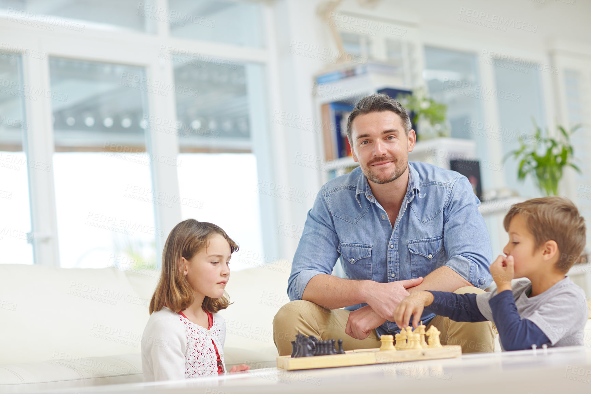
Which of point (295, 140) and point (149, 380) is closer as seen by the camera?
point (149, 380)

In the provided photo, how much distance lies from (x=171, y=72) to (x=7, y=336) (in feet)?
6.73

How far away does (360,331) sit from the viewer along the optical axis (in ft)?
5.03

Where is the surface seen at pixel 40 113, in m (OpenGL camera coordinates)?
(-1.29, 0.42, -3.04)

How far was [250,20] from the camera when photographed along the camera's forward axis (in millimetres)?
3910

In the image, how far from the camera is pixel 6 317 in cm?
185

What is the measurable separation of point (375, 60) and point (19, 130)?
1.97 metres

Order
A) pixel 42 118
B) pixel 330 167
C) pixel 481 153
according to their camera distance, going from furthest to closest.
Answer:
1. pixel 481 153
2. pixel 330 167
3. pixel 42 118

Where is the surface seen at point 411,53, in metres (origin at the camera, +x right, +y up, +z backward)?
(0.83, 1.03, -4.30)

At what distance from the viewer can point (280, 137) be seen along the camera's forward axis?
388 cm

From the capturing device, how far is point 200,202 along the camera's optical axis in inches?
142

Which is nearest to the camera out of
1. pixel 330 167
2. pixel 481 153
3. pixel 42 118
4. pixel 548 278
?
pixel 548 278

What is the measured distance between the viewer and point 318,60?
3861 millimetres

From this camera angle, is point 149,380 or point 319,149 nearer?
point 149,380

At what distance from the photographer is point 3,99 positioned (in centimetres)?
304

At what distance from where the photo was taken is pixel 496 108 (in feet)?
15.9

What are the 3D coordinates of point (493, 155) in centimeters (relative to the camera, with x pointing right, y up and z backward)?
(156, 33, -471)

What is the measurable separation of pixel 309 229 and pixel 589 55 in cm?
437

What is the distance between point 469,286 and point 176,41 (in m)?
2.57

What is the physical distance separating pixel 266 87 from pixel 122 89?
0.93m

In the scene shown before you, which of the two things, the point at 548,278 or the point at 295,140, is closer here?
the point at 548,278

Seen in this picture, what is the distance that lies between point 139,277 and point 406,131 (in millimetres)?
1139

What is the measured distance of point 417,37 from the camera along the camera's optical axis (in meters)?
4.38
